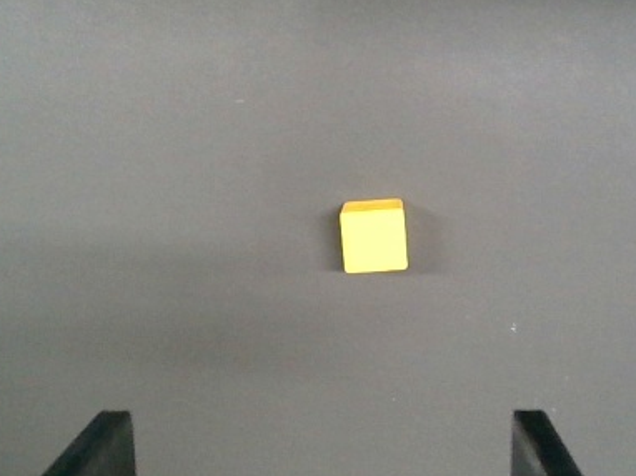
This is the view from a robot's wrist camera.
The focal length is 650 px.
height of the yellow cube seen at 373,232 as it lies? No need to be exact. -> 2 inches.
